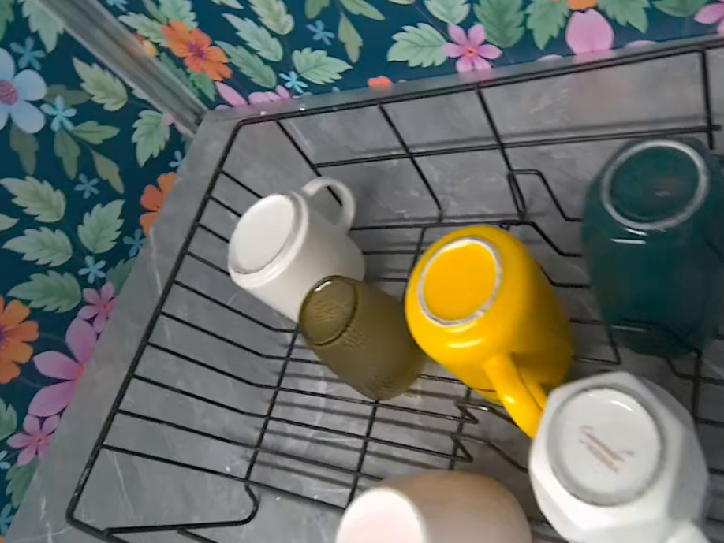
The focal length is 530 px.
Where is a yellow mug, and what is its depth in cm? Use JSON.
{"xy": [486, 314], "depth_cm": 27.4}
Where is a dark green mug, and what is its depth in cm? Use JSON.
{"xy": [669, 190], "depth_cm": 23.9}
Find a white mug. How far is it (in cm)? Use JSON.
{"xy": [291, 249], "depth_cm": 39.9}
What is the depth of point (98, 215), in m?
0.708
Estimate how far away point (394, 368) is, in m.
0.377
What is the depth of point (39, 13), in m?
0.630
